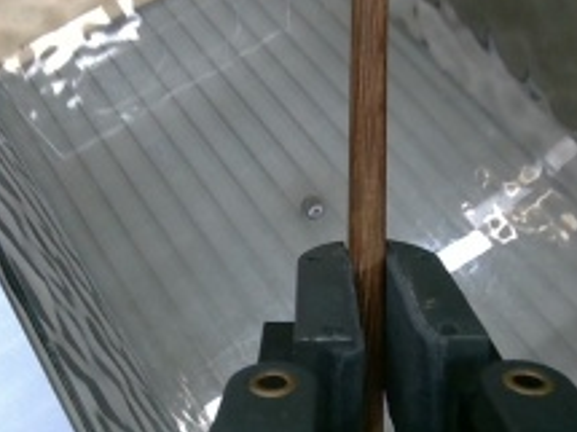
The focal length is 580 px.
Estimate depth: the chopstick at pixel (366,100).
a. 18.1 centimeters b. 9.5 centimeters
b
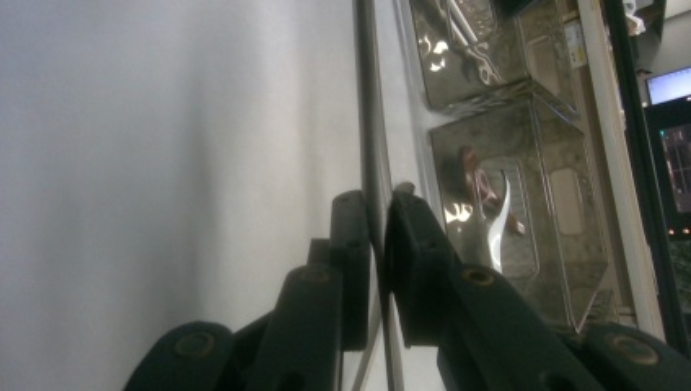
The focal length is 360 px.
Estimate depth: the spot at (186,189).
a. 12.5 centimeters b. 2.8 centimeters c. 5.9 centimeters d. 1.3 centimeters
a
